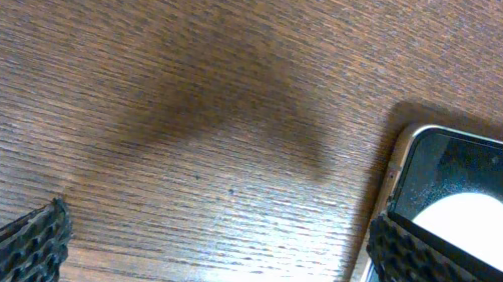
The sideways correction needed to align the end effector with the phone is 9.0 cm to the right.
The forward distance from the fingertips along the tool axis to the phone is 2.5 cm.
